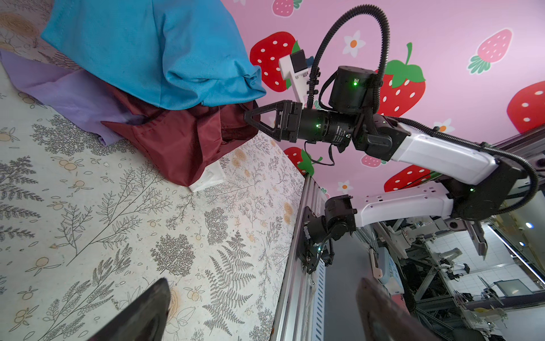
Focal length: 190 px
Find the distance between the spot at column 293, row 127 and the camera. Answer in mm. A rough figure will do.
roughly 307 mm
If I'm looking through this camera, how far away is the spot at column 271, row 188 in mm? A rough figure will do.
roughly 537 mm
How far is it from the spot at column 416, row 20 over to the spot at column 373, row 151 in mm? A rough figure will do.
roughly 453 mm
